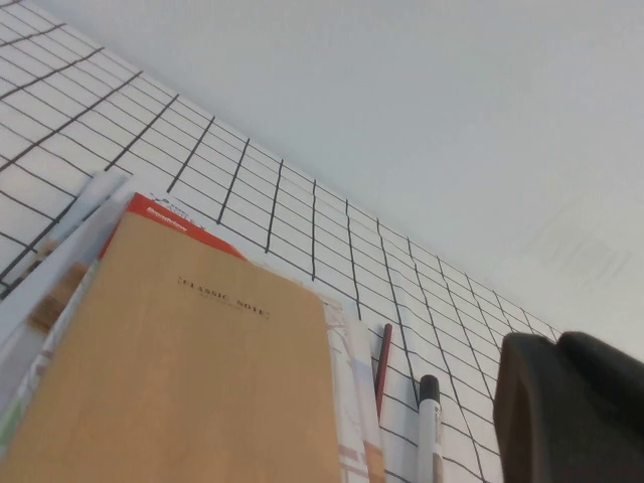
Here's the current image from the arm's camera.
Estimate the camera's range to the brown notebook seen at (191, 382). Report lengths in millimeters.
281 millimeters.

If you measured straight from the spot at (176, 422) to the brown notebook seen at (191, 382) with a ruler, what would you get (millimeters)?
27 millimeters.

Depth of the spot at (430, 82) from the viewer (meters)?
0.703 meters.

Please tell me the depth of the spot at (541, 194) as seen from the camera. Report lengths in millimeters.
759 millimeters.

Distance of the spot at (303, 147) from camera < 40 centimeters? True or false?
False.

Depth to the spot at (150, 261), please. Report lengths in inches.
13.6 inches.

